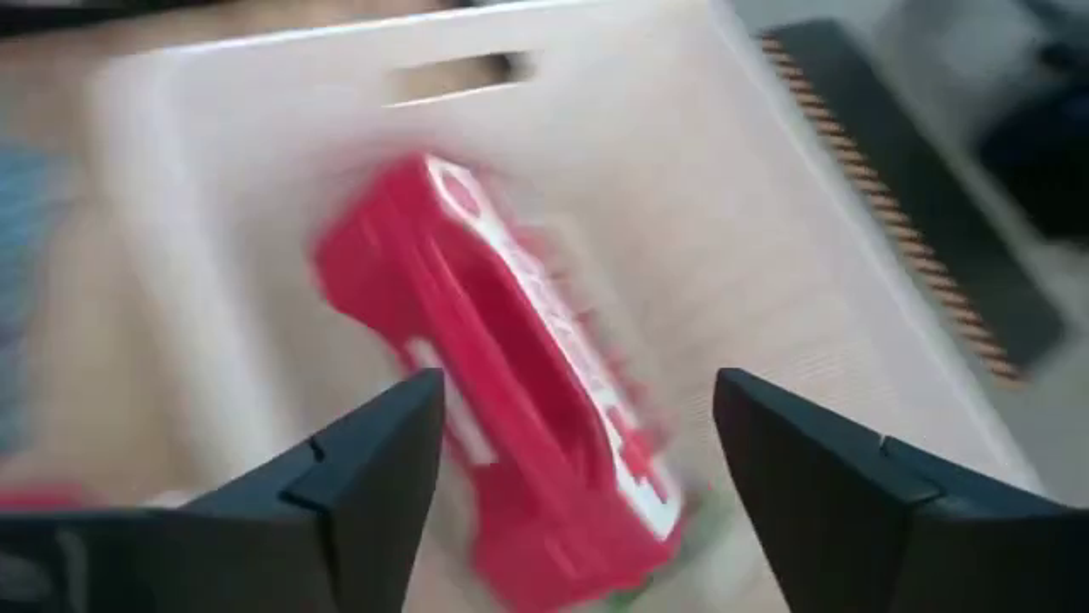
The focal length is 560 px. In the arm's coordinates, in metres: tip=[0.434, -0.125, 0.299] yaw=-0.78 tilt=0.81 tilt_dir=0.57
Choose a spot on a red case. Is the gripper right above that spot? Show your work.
Red case: pixel (509, 424)
Going straight down, the gripper lands at: (458, 510)
Gap right in the image ≈ 0.007 m
Gap up in the image ≈ 0.025 m
Image right, in the arm's axes = (cos(yaw), sin(yaw)) = (cos(-0.78), sin(-0.78)) = (0.711, -0.703)
Image up, in the arm's axes = (-sin(yaw), cos(yaw)) = (0.703, 0.711)
Move = gap right × image right + gap up × image up = 0.007 × (0.711, -0.703) + 0.025 × (0.703, 0.711) = (0.023, 0.013) m
Goal = tip + move = (0.434, -0.125) + (0.023, 0.013) = (0.457, -0.112) m
Length of the move = √(0.023² + 0.013²) = 0.026 m
Lined up (within 0.02 m)? 0.026 ≥ 0.02, so no
